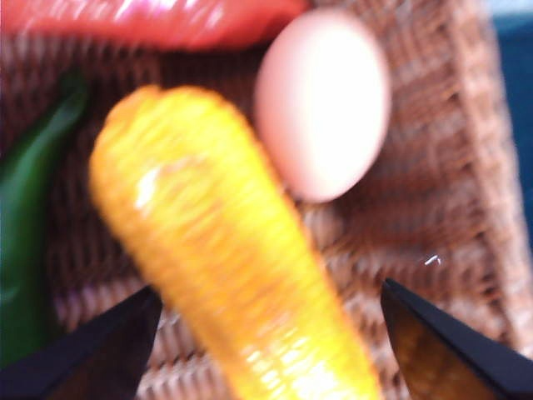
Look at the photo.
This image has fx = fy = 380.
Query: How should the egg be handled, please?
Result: Gently, with a light grip.
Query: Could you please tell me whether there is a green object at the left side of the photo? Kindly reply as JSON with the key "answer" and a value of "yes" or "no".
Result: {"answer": "yes"}
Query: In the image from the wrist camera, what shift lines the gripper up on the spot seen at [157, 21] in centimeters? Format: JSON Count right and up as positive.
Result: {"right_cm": -3.6, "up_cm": 8.1}
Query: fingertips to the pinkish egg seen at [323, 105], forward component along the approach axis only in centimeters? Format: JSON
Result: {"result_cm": 1.7}
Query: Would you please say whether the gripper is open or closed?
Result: It is open.
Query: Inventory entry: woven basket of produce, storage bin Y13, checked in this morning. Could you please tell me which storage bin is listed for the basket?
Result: The basket is listed in storage bin Y13.
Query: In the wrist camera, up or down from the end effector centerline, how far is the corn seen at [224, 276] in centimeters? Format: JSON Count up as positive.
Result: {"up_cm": 1.6}
